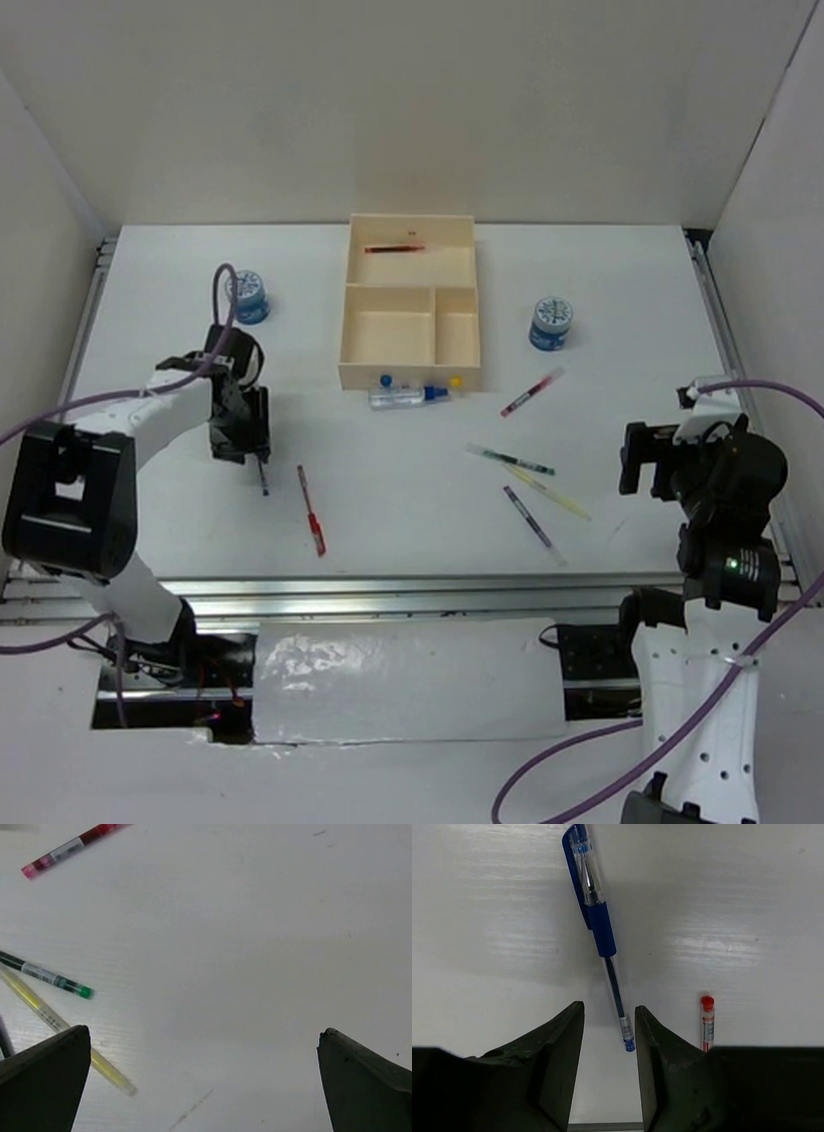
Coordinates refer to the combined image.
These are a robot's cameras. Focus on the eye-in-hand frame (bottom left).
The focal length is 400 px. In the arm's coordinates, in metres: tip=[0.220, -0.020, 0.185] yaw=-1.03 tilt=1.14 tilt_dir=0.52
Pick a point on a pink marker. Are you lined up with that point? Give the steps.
Pink marker: at (89, 836)
Where the gripper would land if lowered straight down: (204, 1066)
Offset right in the picture ≈ -0.108 m
Offset up in the picture ≈ 0.204 m
Picture right, in the arm's axes = (cos(yaw), sin(yaw)) = (cos(-1.03), sin(-1.03)) = (0.515, -0.857)
Picture up, in the arm's axes = (-sin(yaw), cos(yaw)) = (0.857, 0.515)
Move = offset right · picture right + offset up · picture up = -0.108 · (0.515, -0.857) + 0.204 · (0.857, 0.515) = (0.119, 0.198) m
Goal = tip + move = (0.220, -0.020) + (0.119, 0.198) = (0.339, 0.178) m
Length of the move = √(0.119² + 0.198²) = 0.231 m
Lined up (within 0.02 m)? 0.231 ≥ 0.02, so no
